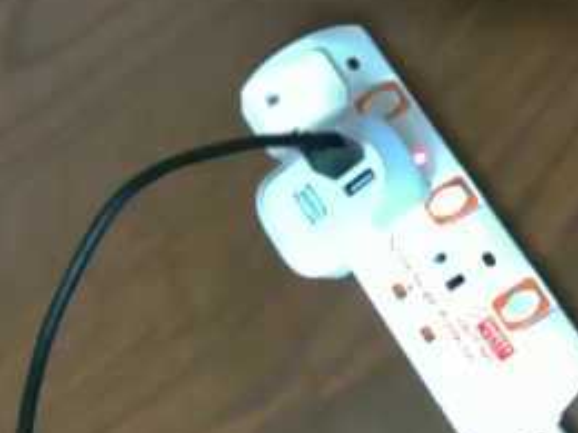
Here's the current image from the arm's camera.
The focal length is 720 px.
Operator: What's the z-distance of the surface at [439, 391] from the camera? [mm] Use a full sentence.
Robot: Relative to the camera, the surface at [439, 391] sits at a depth of 294 mm.
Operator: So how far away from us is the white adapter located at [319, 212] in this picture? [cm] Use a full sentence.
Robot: The white adapter located at [319, 212] has a depth from the camera of 29.0 cm.
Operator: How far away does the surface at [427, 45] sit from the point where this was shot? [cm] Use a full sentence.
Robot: Along the camera's viewing axis, the surface at [427, 45] is 34.4 cm out.
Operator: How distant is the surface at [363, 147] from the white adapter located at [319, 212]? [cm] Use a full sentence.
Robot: Going straight from the white adapter located at [319, 212] to the surface at [363, 147] covers 3.1 cm.
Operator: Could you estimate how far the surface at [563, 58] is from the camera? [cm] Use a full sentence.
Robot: The estimated depth of the surface at [563, 58] from the camera is 31.9 cm.
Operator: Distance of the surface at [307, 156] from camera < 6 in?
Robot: No.
